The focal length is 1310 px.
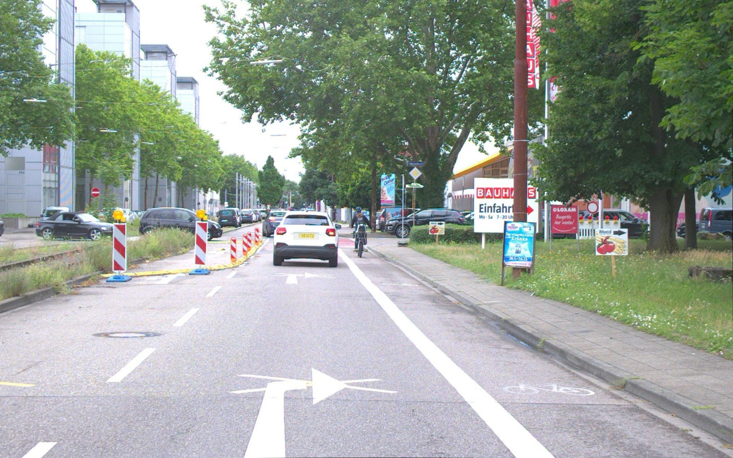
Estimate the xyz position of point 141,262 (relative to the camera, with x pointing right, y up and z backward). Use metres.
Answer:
(-5.80, -0.99, -34.05)

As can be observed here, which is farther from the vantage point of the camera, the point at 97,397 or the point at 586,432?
the point at 97,397

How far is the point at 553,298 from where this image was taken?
22356mm

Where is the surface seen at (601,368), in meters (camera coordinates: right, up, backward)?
(2.41, -1.46, -13.29)

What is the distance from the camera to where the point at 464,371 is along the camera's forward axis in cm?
1339

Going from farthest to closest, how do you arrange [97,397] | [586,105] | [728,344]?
[586,105], [728,344], [97,397]

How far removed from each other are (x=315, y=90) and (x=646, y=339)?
60377 millimetres

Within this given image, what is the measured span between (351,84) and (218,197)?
38.1m

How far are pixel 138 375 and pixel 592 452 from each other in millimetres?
5222

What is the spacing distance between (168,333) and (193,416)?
23.0 ft

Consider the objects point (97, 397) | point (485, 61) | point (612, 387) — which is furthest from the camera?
point (485, 61)

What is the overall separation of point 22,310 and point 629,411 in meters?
12.5

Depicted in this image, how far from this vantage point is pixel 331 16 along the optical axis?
243ft

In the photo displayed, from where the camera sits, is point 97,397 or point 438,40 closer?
point 97,397

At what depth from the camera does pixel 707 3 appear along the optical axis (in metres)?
21.3

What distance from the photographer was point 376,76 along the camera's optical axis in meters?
68.0

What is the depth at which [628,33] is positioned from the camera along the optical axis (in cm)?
4328

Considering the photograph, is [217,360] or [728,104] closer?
[217,360]

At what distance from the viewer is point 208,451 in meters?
8.48

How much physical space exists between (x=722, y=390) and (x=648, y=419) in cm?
122

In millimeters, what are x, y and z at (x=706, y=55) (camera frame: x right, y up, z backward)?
(5404, 2647, -20630)

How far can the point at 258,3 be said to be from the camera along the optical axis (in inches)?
2965

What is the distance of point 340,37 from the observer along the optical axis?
73.6m
